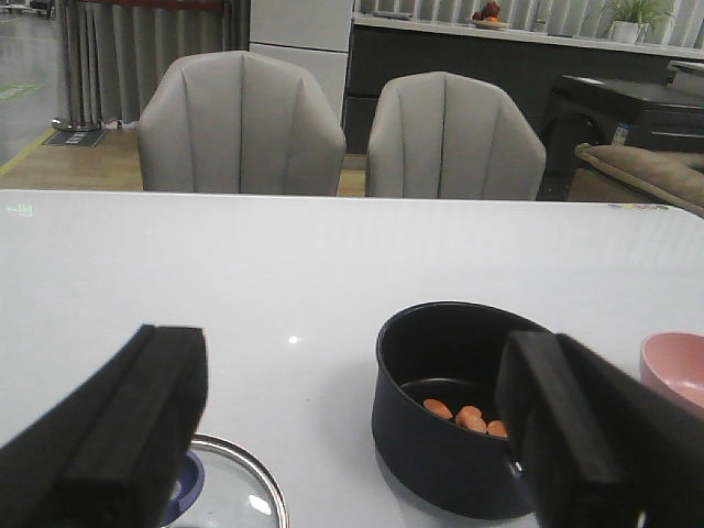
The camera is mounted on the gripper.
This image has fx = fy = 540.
point [528, 282] z-depth (cm) ... 73.3
range delta point [416, 294] minus point [349, 333] (cm) ... 9.4
less depth (point [96, 341] vs point [366, 471]) ... point [366, 471]
depth at point [259, 207] (cm) ... 86.5
dist point [528, 282] to point [96, 341] (cm) ... 52.9
